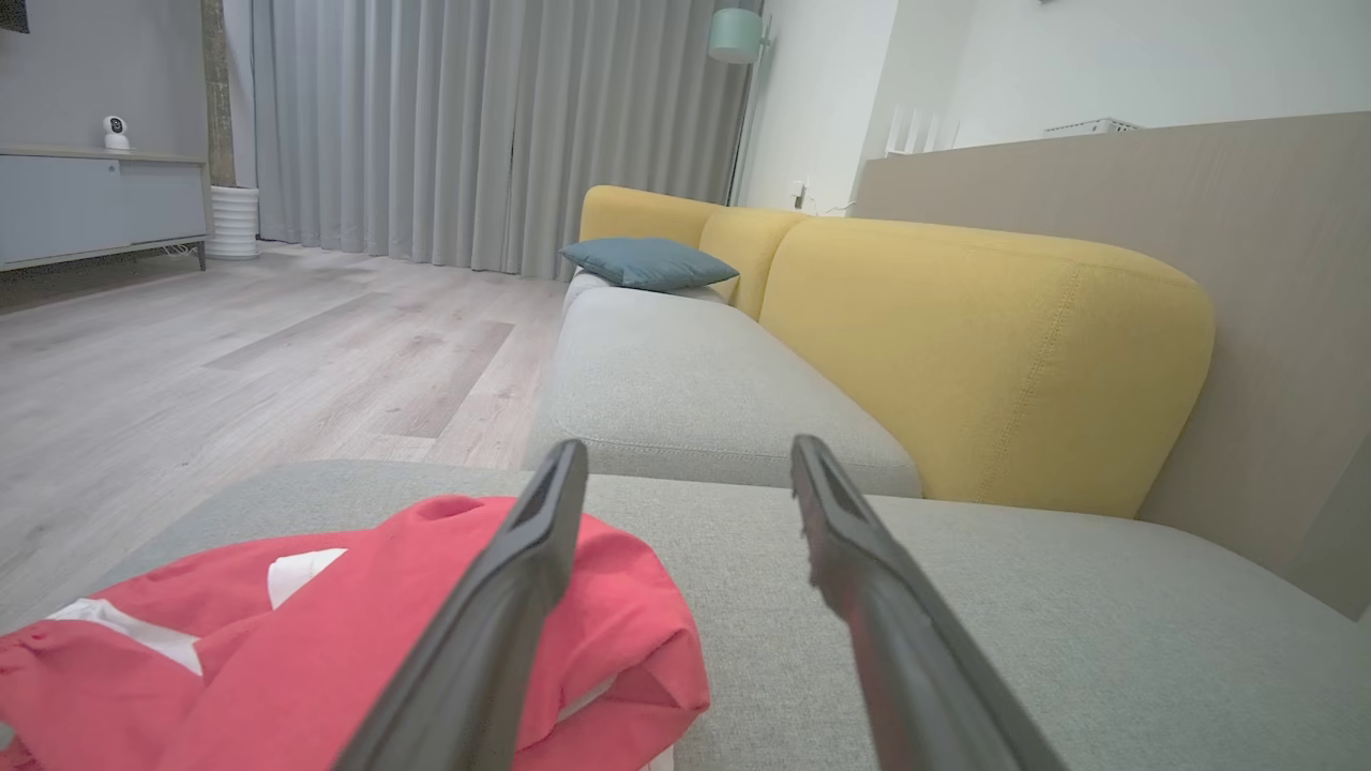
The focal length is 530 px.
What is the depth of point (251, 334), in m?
1.70
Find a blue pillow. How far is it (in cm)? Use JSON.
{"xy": [648, 262], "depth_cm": 172.5}
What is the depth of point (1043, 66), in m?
1.39
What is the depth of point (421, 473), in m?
0.46
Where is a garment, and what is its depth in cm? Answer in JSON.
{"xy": [322, 632], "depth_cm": 19.8}
